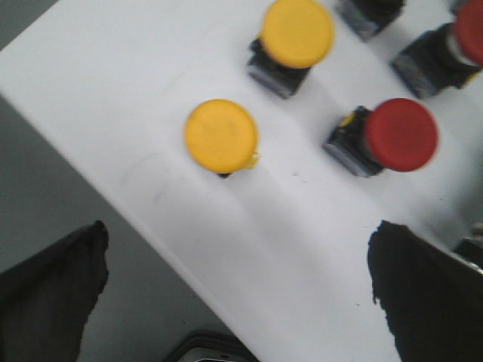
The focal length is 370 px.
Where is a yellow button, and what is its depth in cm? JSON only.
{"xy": [220, 130], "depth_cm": 18.5}
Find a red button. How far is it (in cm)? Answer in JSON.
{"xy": [400, 130], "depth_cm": 19.0}
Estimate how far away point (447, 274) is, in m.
0.07
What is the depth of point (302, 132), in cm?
26.0
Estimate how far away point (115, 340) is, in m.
0.95
